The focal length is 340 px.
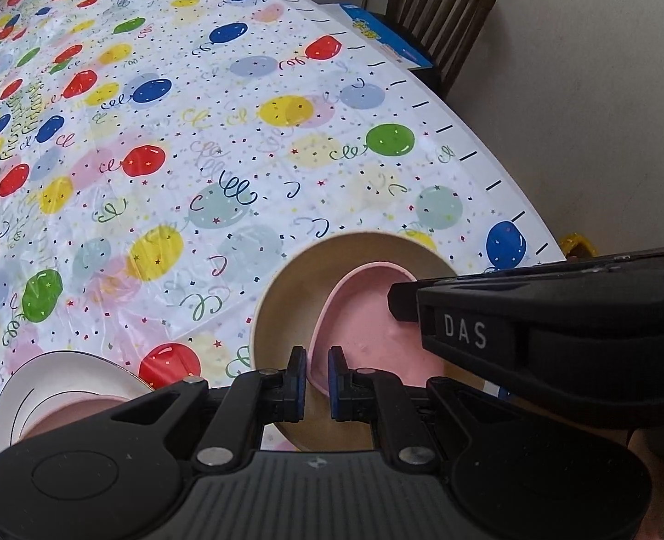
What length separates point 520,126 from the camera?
0.855m

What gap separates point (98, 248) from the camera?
0.236m

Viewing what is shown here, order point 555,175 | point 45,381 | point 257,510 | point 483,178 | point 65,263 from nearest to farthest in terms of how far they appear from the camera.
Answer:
point 257,510
point 45,381
point 65,263
point 483,178
point 555,175

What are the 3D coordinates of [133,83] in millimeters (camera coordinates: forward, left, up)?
(302, 223, 214)

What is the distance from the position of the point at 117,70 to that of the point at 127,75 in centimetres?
2.6

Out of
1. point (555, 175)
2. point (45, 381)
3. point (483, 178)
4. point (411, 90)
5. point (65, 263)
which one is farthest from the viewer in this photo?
point (555, 175)

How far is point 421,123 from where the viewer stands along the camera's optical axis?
0.310 meters

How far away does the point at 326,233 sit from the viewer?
26.2 cm

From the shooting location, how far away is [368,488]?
0.168 feet

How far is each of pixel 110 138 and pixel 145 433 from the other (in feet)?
1.067

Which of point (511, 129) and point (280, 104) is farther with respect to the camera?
point (511, 129)

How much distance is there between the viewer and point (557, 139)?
77.3 cm

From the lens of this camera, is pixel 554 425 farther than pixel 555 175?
No

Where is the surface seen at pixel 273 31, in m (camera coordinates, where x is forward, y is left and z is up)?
(0.351, 0.069, 0.299)

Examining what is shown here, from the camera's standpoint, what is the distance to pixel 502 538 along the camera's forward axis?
3.6 cm

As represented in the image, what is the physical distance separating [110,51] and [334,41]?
0.997 ft

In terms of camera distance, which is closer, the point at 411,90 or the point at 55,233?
the point at 55,233

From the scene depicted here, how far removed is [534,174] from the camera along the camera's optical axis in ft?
2.990

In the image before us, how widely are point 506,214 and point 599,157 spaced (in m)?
0.731

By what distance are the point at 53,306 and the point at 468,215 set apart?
1.188ft

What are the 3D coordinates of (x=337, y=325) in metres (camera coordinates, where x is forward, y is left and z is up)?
(0.165, -0.003, -0.027)

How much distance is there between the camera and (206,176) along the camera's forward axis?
269mm

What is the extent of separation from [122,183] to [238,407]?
0.875ft
